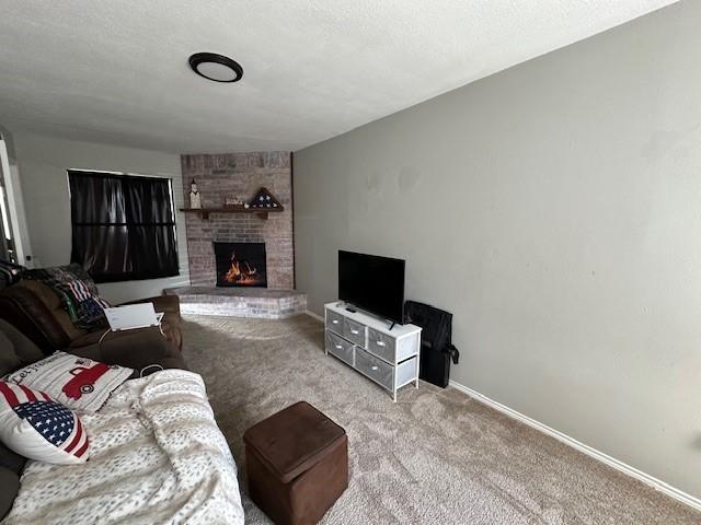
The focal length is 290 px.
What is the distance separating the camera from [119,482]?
94 cm

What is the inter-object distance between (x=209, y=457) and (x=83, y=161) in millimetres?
4338

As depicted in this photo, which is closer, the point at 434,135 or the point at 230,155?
the point at 434,135

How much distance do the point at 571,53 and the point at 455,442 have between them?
2.39 metres

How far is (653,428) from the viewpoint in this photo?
1515 millimetres

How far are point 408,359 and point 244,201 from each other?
10.7 feet

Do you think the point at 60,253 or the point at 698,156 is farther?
the point at 60,253

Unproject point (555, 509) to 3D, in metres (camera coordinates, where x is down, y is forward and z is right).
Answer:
(1.19, 1.40, 0.99)

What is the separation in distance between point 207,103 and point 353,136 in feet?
4.63

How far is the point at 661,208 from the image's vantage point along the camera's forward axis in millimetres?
1428

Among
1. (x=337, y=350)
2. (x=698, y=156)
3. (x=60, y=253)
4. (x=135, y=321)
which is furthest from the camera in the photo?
(x=60, y=253)

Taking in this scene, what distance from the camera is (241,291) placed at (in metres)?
4.27

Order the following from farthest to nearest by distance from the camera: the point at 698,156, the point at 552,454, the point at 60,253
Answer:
the point at 60,253, the point at 552,454, the point at 698,156

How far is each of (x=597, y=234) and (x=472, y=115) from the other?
1.14m

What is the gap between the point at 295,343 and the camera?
10.5 ft

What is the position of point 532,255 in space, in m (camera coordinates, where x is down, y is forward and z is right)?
(-0.05, 1.88, 1.19)

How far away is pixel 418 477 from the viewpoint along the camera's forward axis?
1.57m

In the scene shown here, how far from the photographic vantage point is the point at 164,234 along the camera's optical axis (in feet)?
14.2

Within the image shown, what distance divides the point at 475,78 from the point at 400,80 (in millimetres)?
525

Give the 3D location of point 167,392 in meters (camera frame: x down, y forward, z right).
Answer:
(0.64, 1.43, -0.91)

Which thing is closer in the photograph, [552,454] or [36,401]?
[36,401]

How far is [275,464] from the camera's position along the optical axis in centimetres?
121

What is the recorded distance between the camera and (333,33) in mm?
1514
